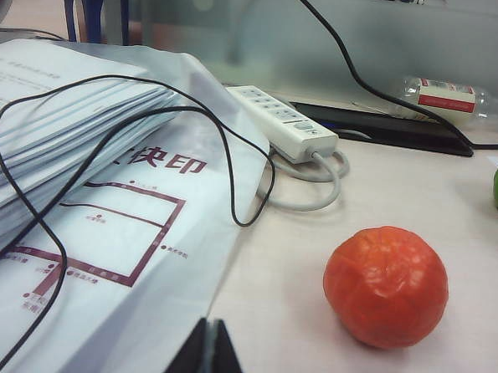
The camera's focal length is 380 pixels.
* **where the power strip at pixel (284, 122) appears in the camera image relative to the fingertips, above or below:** Above.
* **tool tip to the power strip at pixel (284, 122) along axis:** 37 cm.
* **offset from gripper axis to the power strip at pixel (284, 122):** Right by 5 cm, then down by 9 cm.
